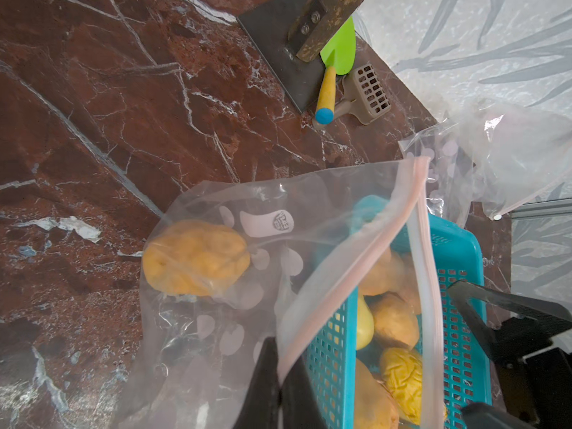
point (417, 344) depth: 326 mm
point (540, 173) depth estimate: 546 mm
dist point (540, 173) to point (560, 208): 241 mm
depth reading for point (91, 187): 215 mm
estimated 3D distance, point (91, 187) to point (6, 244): 69 mm
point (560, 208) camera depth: 678 mm
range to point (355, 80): 393 mm
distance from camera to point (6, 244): 183 mm
